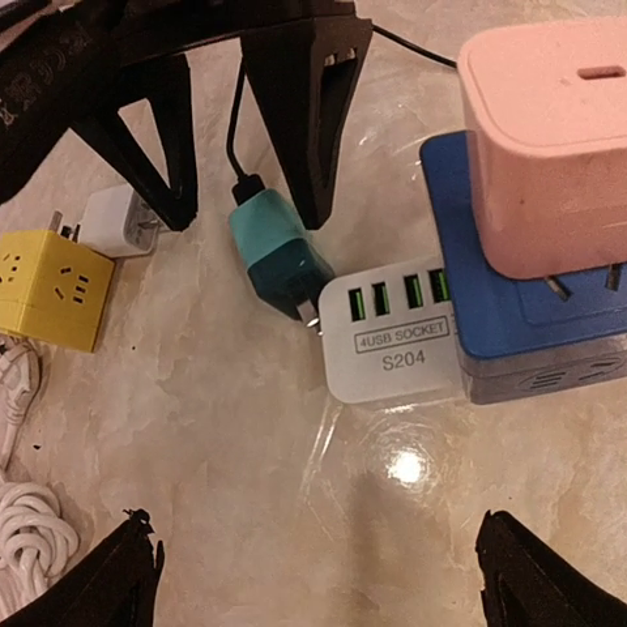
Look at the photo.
Prompt: Scanning the photo from the right edge inward, does the plug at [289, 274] show up later than the pink charger at [597, 116]? Answer in JSON.
Response: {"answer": "yes"}

Prompt: In 'the white charger at [118, 227] is ___ the camera than the blue cube at [533, 338]', which phrase, closer to or farther from, would make the sentence wrong? Answer in JSON.
Response: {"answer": "closer to"}

Prompt: In a depth map from this camera where larger values mean farther, would the blue cube at [533, 338] have a smaller value than the plug? Answer in JSON.
Response: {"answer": "yes"}

Prompt: If the image is rotated 180 degrees, which side of the pink charger at [597, 116] does the plug end up on: right or left? Answer in JSON.
Response: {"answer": "right"}

Prompt: Sorting the blue cube at [533, 338] and the white charger at [118, 227] by pixel x in descending order, which comes first, the white charger at [118, 227] or the blue cube at [533, 338]? Answer in JSON.
Response: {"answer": "the blue cube"}

Prompt: With pixel x growing to the right, is the x of the white charger at [118, 227] minus the x of the blue cube at [533, 338] negative or positive? Answer in JSON.
Response: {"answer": "negative"}

